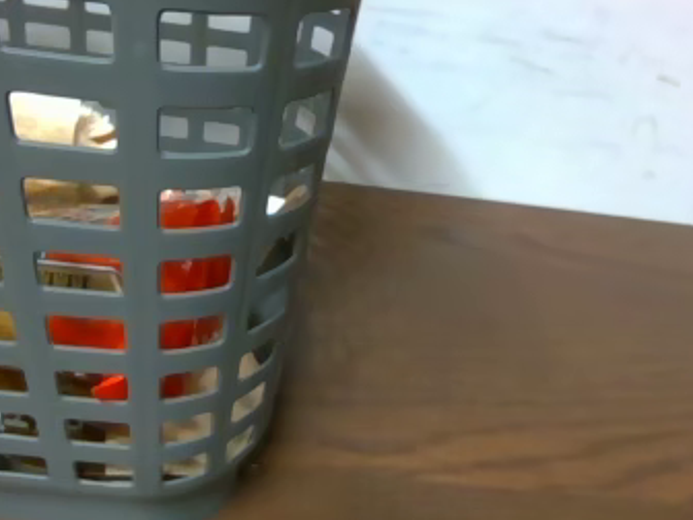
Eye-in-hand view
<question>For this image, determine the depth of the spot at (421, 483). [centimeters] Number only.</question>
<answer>32.4</answer>
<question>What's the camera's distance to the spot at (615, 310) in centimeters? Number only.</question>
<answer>49.1</answer>
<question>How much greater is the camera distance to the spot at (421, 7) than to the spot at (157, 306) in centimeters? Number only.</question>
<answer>36.1</answer>
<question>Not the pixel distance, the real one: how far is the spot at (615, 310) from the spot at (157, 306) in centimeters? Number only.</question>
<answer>39.0</answer>
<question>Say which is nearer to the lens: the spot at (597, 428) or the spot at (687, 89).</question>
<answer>spot at (597, 428)</answer>
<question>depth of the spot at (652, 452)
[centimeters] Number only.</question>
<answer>36.4</answer>
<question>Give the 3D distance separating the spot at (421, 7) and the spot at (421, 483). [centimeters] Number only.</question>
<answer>39.5</answer>
